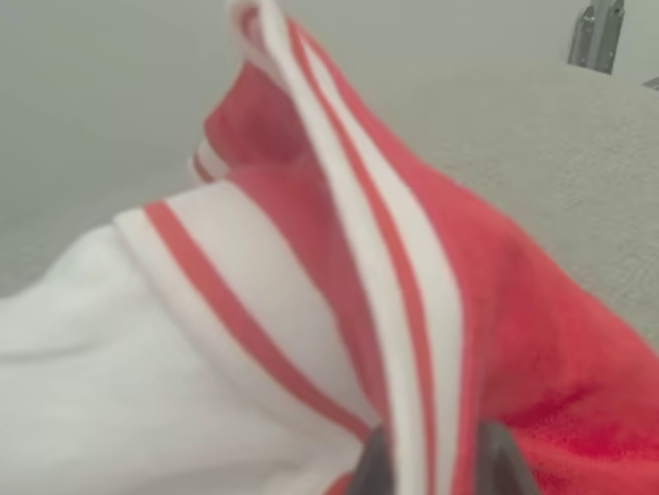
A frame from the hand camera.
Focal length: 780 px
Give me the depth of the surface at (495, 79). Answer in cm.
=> 44.3 centimetres
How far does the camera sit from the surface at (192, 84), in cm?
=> 73.1 centimetres
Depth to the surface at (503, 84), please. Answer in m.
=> 0.436 metres
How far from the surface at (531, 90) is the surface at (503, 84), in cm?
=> 1.6 centimetres
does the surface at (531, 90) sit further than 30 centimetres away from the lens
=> yes
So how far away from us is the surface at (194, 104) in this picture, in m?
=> 0.741 metres
